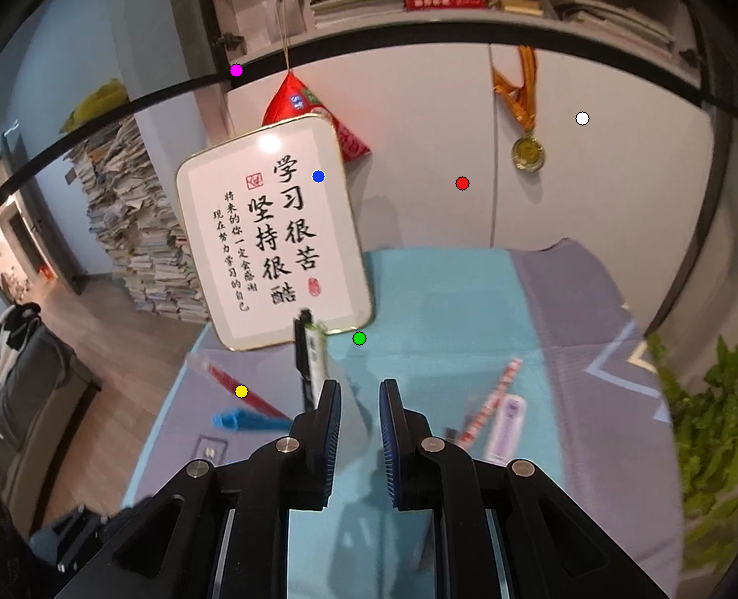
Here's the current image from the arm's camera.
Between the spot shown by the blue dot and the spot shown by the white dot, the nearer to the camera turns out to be the spot shown by the blue dot.
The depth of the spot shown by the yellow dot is 17.3 centimetres.
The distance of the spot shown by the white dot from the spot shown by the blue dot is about 46.6 centimetres.
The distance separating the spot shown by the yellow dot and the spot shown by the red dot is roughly 50.6 centimetres.
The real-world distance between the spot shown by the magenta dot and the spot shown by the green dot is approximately 60.4 centimetres.
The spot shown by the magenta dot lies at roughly 44.1 centimetres from the camera.
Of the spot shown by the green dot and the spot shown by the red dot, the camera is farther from the spot shown by the red dot.
